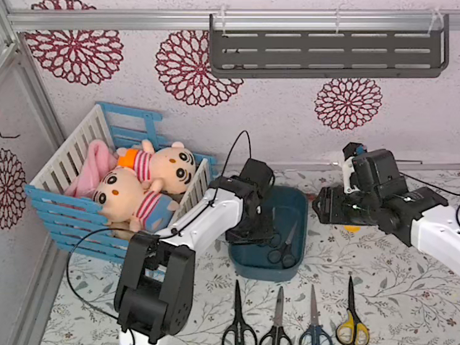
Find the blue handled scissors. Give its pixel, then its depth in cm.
(316, 340), 92.8 cm
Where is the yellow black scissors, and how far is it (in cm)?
(351, 332), 93.5 cm
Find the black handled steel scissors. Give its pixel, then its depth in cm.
(276, 342), 92.3 cm
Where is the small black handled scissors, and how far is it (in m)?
(288, 260), 1.048 m
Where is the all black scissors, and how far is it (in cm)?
(239, 336), 93.0 cm
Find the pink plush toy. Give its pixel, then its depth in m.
(102, 162), 1.059 m
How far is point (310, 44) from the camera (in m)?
0.957
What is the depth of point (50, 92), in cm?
109.7
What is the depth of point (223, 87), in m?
1.114
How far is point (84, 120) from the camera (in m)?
1.055
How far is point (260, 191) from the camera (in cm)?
88.5
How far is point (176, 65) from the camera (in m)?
1.068
